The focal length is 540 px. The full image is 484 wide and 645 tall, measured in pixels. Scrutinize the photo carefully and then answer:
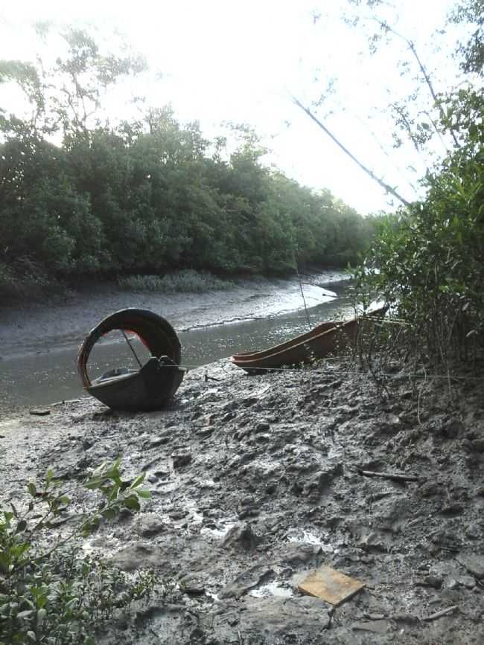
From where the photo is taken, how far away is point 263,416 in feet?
17.5

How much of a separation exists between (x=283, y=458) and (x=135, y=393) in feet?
11.2

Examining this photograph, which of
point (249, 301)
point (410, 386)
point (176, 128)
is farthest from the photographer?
point (176, 128)

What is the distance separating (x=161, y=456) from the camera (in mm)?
5180

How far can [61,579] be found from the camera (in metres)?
2.60

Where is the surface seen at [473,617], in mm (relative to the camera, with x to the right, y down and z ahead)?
(1079, 1376, 2502)

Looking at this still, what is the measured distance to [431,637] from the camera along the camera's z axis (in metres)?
2.40

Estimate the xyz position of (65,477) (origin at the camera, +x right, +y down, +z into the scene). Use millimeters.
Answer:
(-1608, 1421, 4910)

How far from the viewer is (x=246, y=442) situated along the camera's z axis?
4840 mm

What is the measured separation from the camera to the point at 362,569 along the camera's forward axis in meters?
2.99

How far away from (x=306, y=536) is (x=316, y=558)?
0.26m

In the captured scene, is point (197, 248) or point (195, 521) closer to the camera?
point (195, 521)

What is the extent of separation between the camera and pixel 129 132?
81.5 feet

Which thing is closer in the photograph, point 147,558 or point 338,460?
point 147,558

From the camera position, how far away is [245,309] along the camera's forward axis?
22.0 meters

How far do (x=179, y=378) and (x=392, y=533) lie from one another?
4.58 metres

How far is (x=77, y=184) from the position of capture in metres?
21.8

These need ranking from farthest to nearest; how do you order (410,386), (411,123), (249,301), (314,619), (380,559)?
(249,301) > (411,123) > (410,386) > (380,559) > (314,619)

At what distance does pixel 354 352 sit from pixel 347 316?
11.2 m

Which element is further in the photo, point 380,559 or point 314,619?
point 380,559

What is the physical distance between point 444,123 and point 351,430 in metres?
2.61

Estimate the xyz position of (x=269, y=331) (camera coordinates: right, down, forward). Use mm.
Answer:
(879, 281, 16922)

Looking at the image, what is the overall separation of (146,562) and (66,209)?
18100 mm
